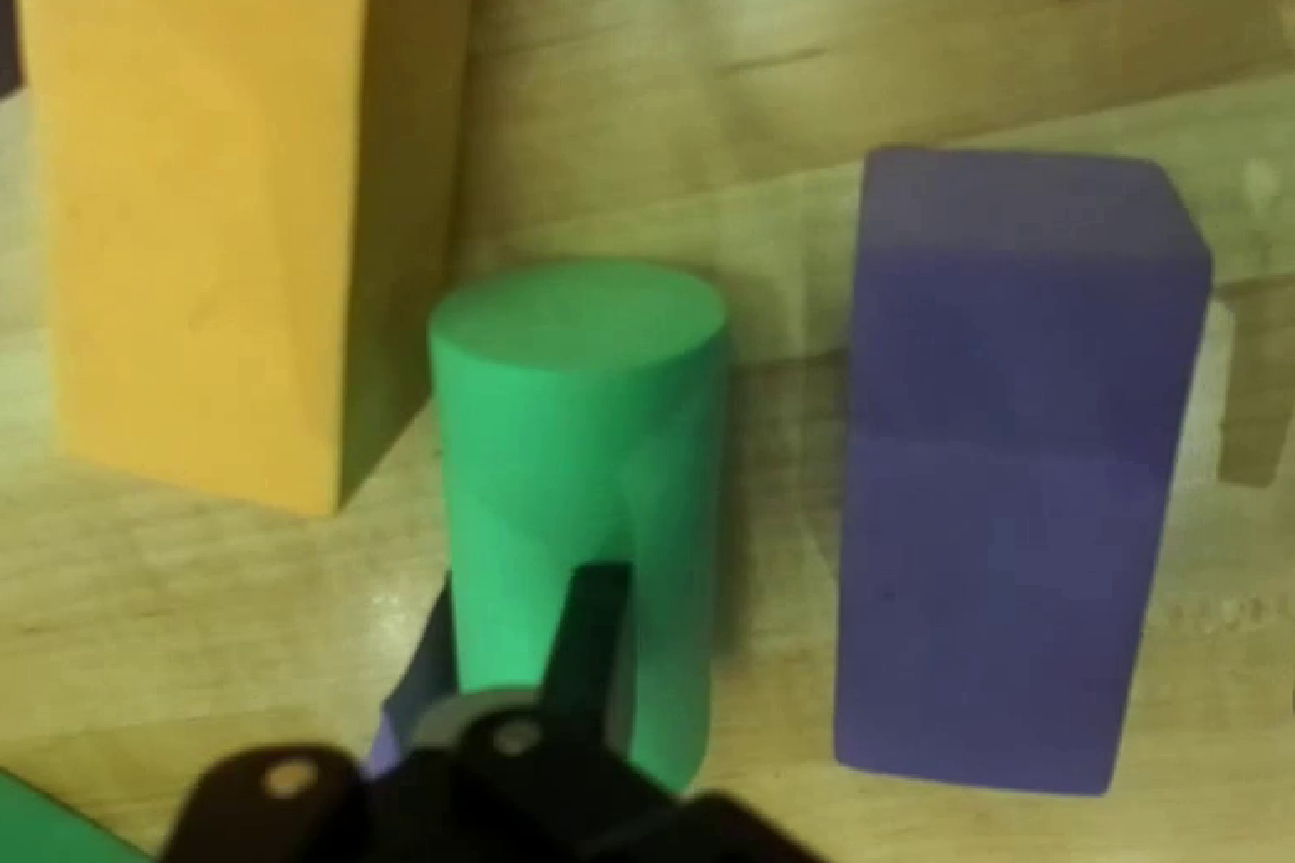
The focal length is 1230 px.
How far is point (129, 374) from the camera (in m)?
0.147
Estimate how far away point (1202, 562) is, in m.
0.187
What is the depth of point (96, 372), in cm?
14.7
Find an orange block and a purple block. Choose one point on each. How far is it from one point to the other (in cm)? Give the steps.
Orange block: at (245, 2), depth ≈ 12.5 cm
Purple block: at (1034, 257), depth ≈ 12.5 cm
Difference in the image plane ≈ 8.4 cm
Depth difference = 12.5 − 12.5 = 0.0 cm
Distance = √(difference in the image plane² + depth difference²) = √(8.4² + 0.0²) = 8.4 cm
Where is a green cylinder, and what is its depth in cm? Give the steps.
Pixel: (580, 349)
Edges: (448, 526), (716, 526)
Size in the image = 716 − 448 = 268 px
Actual size ≈ 3.4 cm
Distance = focal length × actual size / size in the image = 1230 × 3.4 / 268 = 15.6 cm
